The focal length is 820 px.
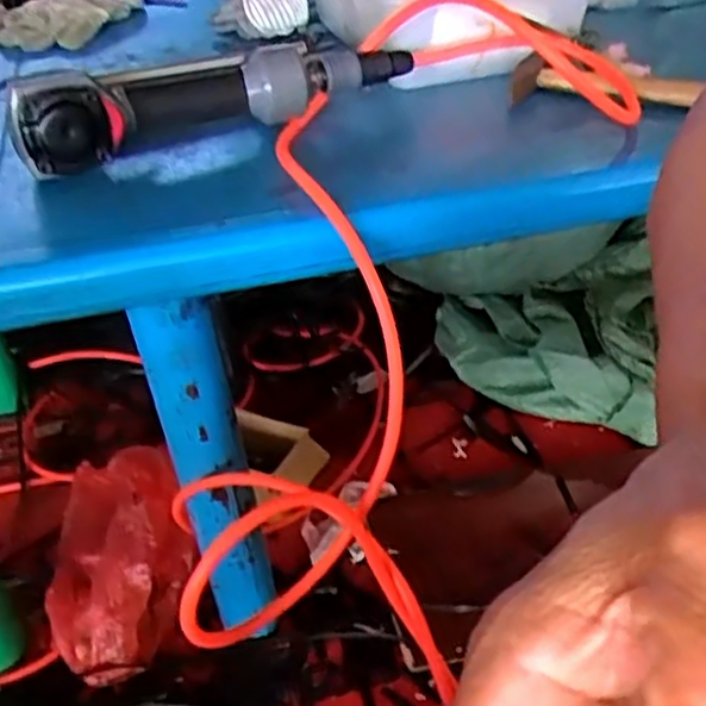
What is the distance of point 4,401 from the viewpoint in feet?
3.888

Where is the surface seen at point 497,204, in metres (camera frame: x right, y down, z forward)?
(0.092, -0.095, 0.521)

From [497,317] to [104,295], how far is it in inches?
30.79

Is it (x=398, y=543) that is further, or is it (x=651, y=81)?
(x=398, y=543)

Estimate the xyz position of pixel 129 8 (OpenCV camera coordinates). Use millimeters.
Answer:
(-249, -383, 915)

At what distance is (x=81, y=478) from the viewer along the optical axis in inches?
38.76

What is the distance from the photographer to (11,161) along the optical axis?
59.1cm

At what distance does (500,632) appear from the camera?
0.157 metres

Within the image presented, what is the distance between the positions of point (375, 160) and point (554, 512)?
0.522m

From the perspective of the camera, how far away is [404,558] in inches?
35.40

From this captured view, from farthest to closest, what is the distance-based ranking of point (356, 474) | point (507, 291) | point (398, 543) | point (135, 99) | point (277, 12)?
point (507, 291) → point (356, 474) → point (398, 543) → point (277, 12) → point (135, 99)

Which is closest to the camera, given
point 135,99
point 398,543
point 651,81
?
point 135,99

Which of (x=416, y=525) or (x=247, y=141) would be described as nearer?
(x=247, y=141)

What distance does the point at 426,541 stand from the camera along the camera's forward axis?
91.9 cm

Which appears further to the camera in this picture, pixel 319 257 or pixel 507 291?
pixel 507 291

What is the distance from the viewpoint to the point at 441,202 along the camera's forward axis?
1.666 feet

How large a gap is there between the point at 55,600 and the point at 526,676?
78.6 centimetres

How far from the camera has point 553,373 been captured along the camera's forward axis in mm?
1053

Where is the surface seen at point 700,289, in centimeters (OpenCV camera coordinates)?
(10.1, -1.8, 23.7)

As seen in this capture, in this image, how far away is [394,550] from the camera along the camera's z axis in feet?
2.972

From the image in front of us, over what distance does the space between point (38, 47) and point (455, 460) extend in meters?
0.664

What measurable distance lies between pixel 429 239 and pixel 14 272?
0.246 metres

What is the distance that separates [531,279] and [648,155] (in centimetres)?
59.3
